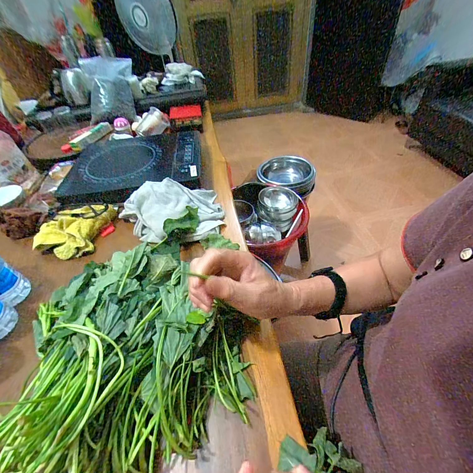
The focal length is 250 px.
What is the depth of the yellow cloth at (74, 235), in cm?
55.2
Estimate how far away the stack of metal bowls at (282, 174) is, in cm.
99.8
